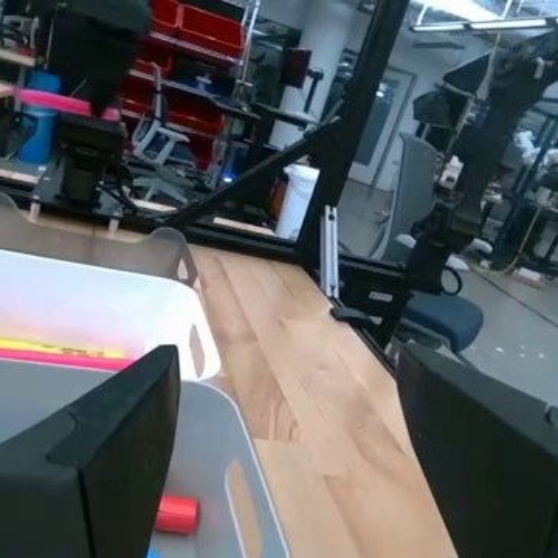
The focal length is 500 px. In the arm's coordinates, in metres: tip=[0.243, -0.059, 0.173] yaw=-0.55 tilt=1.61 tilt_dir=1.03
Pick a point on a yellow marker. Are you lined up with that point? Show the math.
Yellow marker: at (107, 354)
Spot straight below the gripper: below the image
Error right in the image ≈ -0.080 m
Error up in the image ≈ 0.274 m
Image right, in the arm's axes = (cos(yaw), sin(yaw)) = (cos(-0.55), sin(-0.55)) = (0.853, -0.523)
Image up, in the arm's axes = (-sin(yaw), cos(yaw)) = (0.523, 0.853)
Move = error right × image right + error up × image up = -0.080 × (0.853, -0.523) + 0.274 × (0.523, 0.853) = (0.075, 0.276) m
New position = tip + move = (0.243, -0.059) + (0.075, 0.276) = (0.318, 0.217) m
Length of the move = √(0.075² + 0.276²) = 0.286 m
Lined up (within 0.02 m)? 0.286 ≥ 0.02, so no
